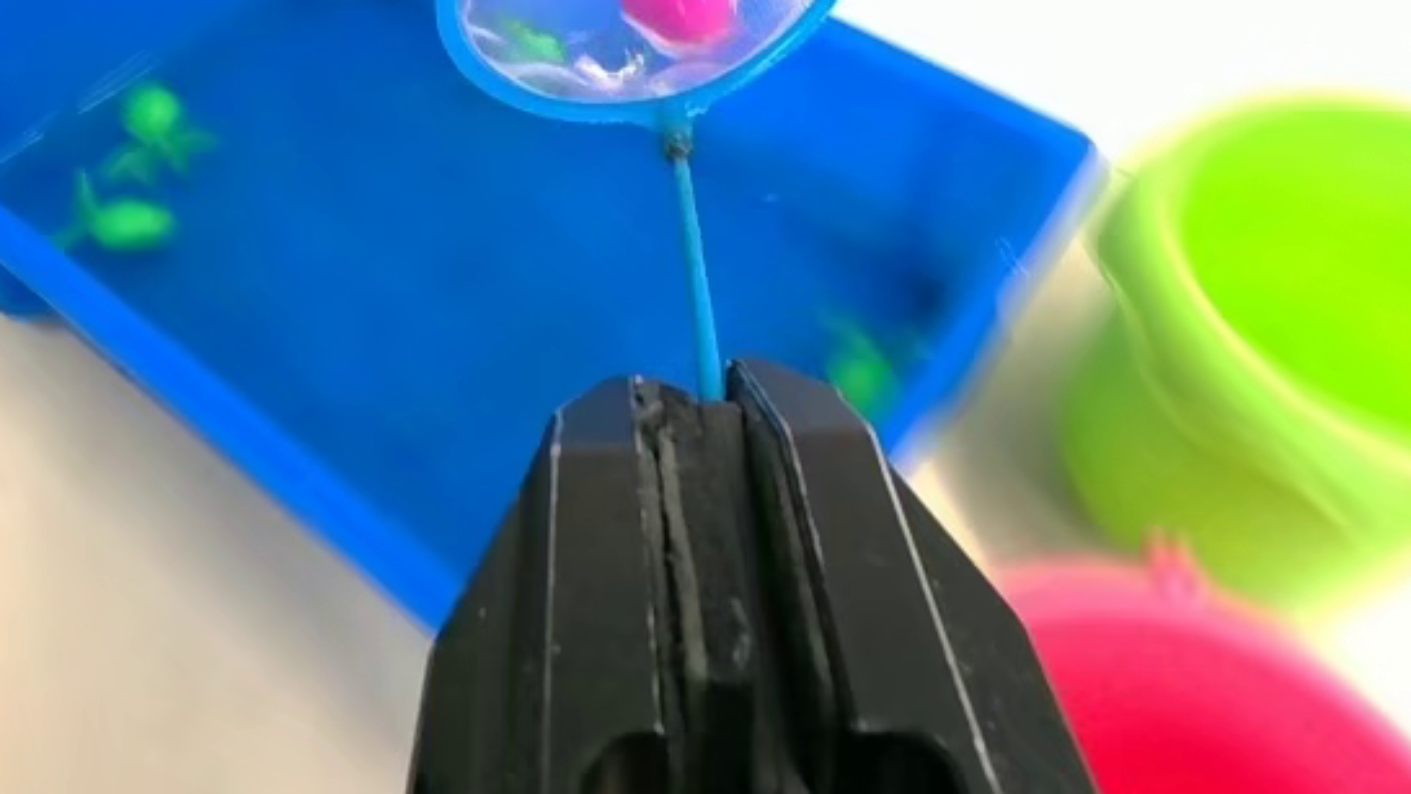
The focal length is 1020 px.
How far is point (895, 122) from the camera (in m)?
0.282
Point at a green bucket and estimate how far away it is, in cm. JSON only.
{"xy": [1267, 407], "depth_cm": 19.6}
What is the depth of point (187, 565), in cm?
25.7
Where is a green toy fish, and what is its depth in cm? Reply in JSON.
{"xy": [158, 125], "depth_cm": 33.2}
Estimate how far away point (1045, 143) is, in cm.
26.2
